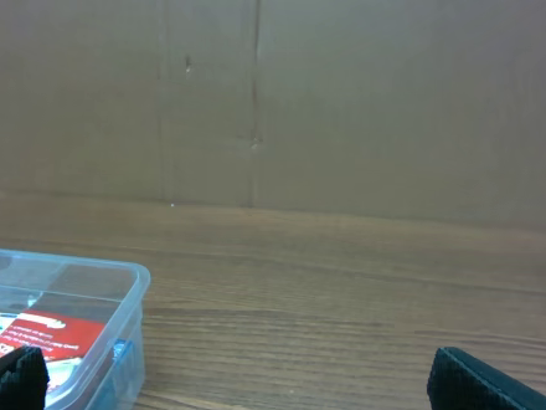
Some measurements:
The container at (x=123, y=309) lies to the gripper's left.
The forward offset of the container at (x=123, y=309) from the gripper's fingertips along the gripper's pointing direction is 5.2 in.
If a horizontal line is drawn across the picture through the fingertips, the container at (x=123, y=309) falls above it.
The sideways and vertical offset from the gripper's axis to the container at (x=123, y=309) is 2.7 in to the left and 3.3 in down.
